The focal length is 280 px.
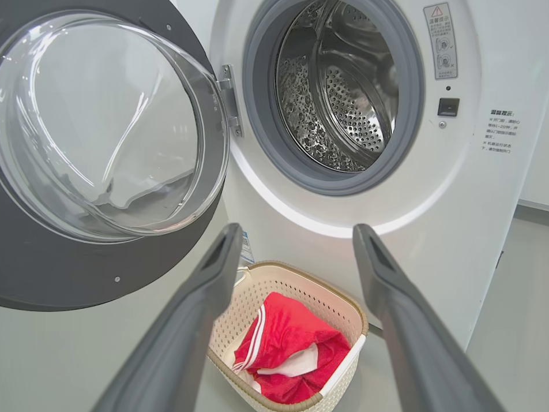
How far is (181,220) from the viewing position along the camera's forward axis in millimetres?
456

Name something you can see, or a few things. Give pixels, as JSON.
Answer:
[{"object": "drum", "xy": [344, 103]}]

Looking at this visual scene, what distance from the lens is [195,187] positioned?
1.594 ft

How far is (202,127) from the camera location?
1.572ft

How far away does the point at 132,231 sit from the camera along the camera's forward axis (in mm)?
386

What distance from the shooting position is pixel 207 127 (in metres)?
0.489

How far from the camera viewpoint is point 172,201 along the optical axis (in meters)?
0.449

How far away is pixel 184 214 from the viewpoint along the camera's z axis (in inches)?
18.20

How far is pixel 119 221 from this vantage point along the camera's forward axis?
37.1 cm
